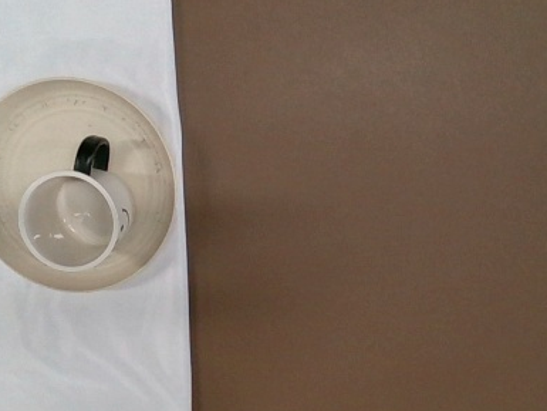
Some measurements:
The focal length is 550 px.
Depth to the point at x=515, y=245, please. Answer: approx. 60.7cm
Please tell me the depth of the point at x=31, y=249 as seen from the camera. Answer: approx. 51.5cm
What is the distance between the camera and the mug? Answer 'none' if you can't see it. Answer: approx. 59.4cm
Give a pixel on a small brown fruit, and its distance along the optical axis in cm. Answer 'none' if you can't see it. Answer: none
